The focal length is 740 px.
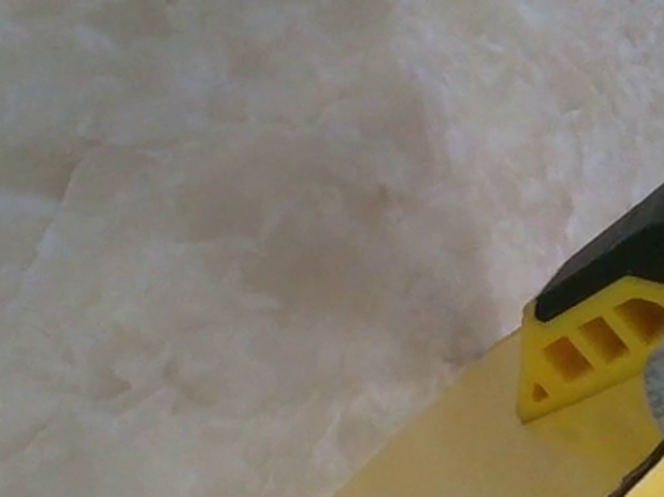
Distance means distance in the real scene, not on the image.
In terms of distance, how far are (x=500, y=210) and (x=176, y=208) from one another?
0.168 meters

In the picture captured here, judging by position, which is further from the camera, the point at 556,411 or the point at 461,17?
the point at 461,17

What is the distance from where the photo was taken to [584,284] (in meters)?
0.154

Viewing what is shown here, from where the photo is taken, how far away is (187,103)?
0.320 metres

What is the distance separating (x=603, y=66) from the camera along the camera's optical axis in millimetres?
477

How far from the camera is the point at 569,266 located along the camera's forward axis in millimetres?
169

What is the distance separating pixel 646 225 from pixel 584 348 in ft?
0.106

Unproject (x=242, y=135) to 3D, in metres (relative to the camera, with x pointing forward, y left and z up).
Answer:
(0.325, 0.039, 0.048)

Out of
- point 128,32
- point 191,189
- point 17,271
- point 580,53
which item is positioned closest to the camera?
point 17,271

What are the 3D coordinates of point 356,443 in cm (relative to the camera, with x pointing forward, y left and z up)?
(28.1, -1.0, -7.6)

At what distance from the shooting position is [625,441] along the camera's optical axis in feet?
0.431

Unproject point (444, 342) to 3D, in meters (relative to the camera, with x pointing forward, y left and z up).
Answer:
(0.323, -0.050, -0.042)

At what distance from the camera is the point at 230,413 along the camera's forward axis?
265mm

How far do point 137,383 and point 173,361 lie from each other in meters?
0.016

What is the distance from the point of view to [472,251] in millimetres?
354

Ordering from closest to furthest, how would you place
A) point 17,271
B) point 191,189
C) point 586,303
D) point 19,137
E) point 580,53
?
point 586,303 < point 17,271 < point 19,137 < point 191,189 < point 580,53

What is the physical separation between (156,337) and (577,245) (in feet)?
0.762

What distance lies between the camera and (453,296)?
0.337m

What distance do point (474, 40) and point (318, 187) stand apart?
0.159 meters

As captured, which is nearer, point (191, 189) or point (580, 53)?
point (191, 189)

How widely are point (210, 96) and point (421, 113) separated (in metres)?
0.113

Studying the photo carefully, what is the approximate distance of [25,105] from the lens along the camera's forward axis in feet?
0.939

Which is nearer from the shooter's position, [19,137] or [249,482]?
[249,482]
